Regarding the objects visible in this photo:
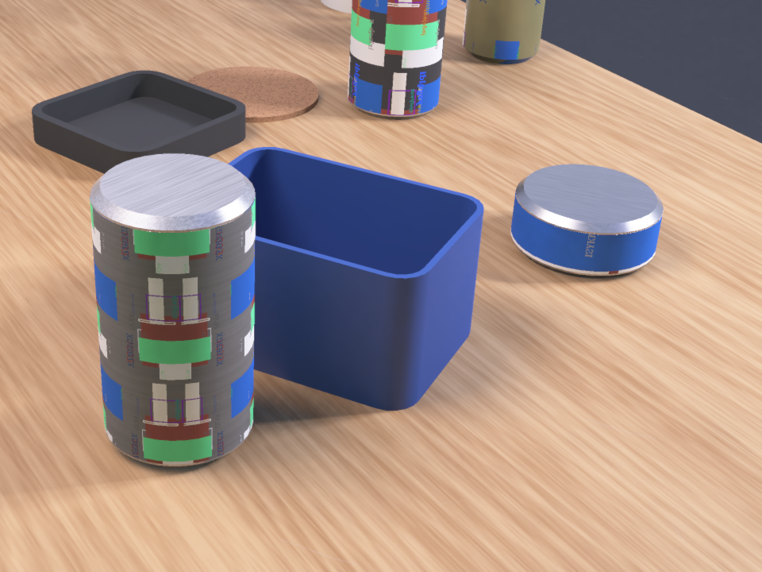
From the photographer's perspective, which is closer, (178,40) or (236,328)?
(236,328)

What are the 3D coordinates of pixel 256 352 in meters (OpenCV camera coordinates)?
(-0.060, 0.032, 0.608)

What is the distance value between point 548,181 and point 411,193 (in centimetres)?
12.7

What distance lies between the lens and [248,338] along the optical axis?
53.4 cm

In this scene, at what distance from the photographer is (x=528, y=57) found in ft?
3.29

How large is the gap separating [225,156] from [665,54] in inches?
88.25

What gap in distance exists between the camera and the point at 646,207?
28.11 inches

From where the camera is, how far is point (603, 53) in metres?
2.87

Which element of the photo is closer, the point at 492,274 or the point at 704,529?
the point at 704,529

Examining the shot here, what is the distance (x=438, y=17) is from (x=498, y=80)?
0.12m

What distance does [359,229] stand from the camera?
0.66m

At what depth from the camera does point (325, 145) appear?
0.85 meters

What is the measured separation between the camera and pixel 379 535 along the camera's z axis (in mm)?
516

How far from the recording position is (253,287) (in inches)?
20.92

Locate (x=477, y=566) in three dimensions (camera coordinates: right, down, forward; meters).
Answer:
(0.038, 0.112, 0.504)

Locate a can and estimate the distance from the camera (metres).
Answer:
(175, 307), 0.500 metres

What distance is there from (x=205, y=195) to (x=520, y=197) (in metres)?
0.27

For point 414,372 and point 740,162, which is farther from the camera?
point 740,162
